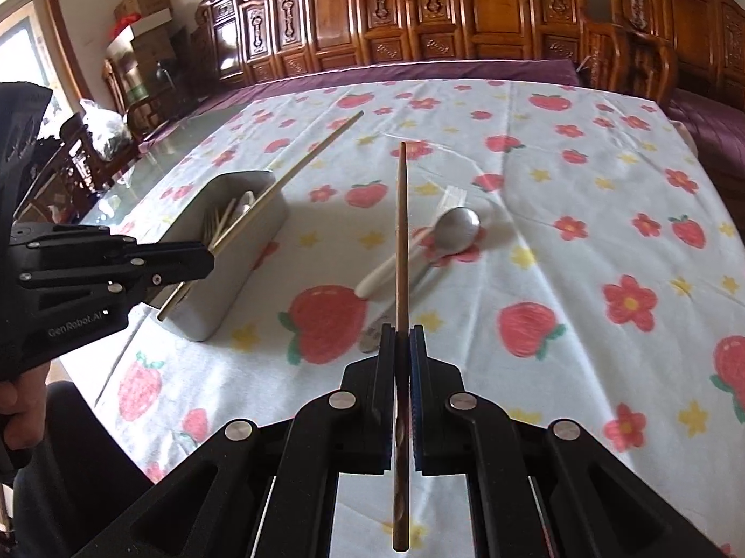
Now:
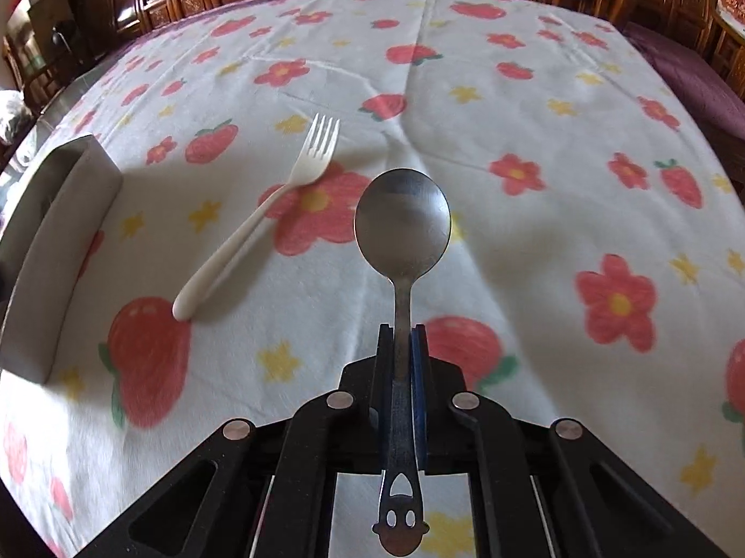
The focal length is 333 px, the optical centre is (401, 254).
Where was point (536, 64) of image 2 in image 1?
[590, 150]
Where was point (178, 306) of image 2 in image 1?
[360, 290]
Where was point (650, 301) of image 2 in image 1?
[652, 303]
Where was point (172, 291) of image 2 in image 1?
[351, 282]
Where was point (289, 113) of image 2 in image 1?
[423, 181]
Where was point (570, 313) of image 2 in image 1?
[597, 305]
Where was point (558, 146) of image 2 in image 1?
[599, 210]
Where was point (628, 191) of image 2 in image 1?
[644, 238]
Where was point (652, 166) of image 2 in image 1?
[666, 221]
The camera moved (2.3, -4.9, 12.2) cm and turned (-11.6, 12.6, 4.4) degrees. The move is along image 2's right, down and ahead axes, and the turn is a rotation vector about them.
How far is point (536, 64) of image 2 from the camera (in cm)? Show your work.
Match in image 1: (590, 150)
Lens distortion: too large to triangulate
Depth by eye ≈ 27.2 cm
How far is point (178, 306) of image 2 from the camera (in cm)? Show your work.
Match in image 1: (360, 290)
Lens distortion: too large to triangulate
Depth by eye ≈ 14.7 cm
